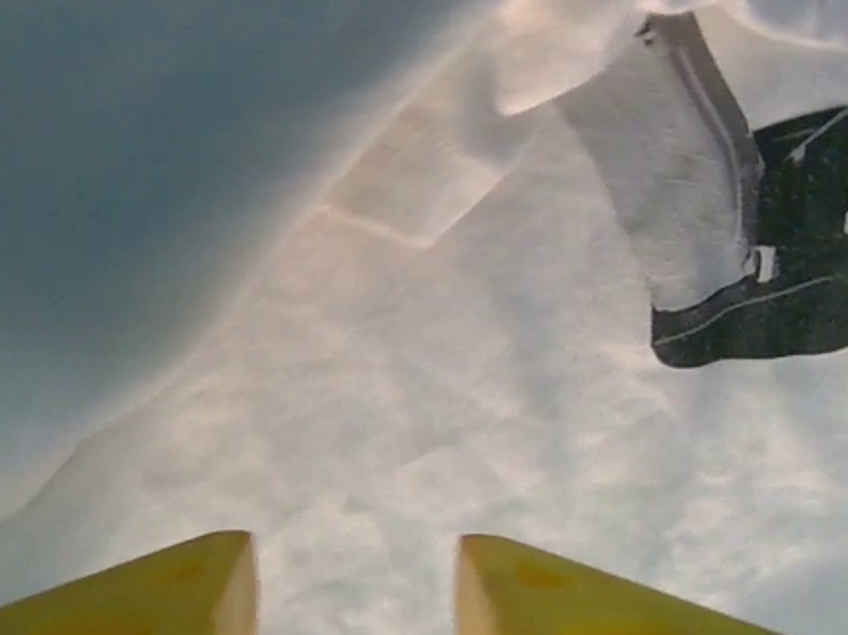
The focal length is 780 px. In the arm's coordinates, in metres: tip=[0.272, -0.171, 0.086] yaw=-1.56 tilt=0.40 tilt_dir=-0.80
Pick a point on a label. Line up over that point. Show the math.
Label: pixel (765, 264)
Going straight down, the gripper lands at: (254, 388)
Offset right in the image ~ 0.126 m
Offset up in the image ~ 0.020 m
Image right, in the arm's axes = (cos(yaw), sin(yaw)) = (cos(-1.56), sin(-1.56)) = (0.011, -1.000)
Image up, in the arm's axes = (-sin(yaw), cos(yaw)) = (1.000, 0.011)
Move = offset right * image right + offset up * image up = 0.126 * (0.011, -1.000) + 0.020 * (1.000, 0.011) = (0.021, -0.126) m
Goal = tip + move = (0.272, -0.171) + (0.021, -0.126) = (0.293, -0.297) m
Distance to move = sqrt(0.021**2 + (-0.126)**2) = 0.128 m
Lined up already (within 0.02 m)? 0.128 >= 0.02, so no
